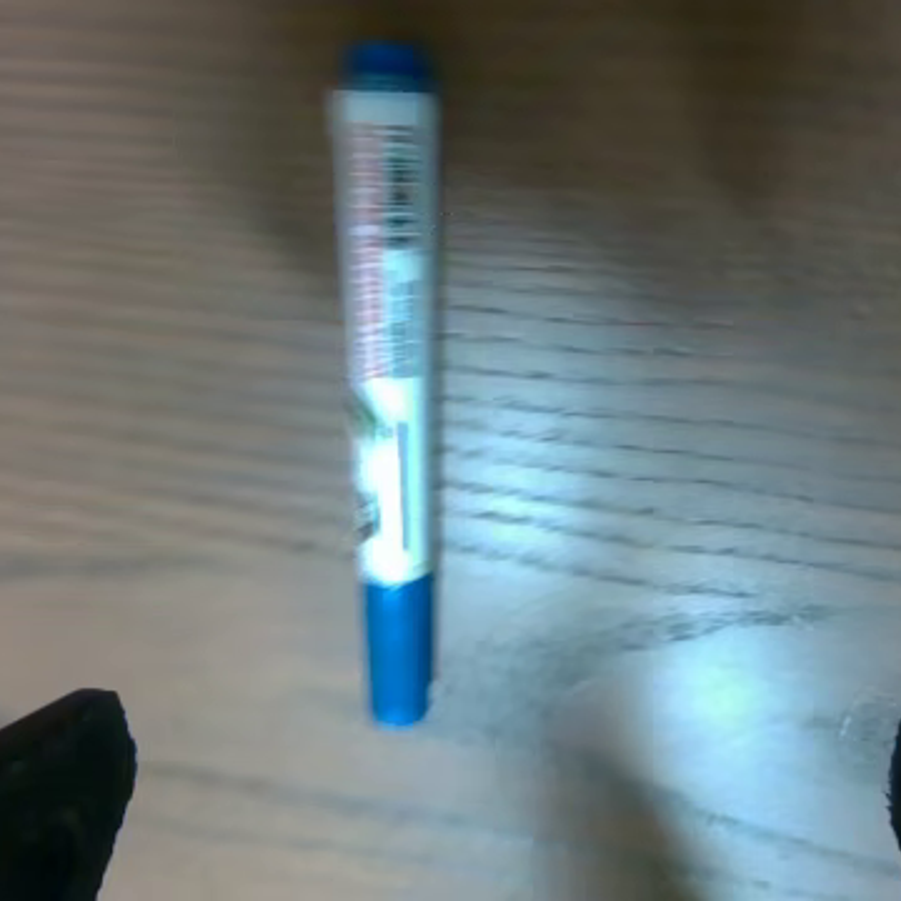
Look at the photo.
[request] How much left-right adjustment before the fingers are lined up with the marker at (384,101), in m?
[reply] 0.018 m to the left
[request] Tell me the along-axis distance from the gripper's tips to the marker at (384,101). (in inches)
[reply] approx. 2.9 in
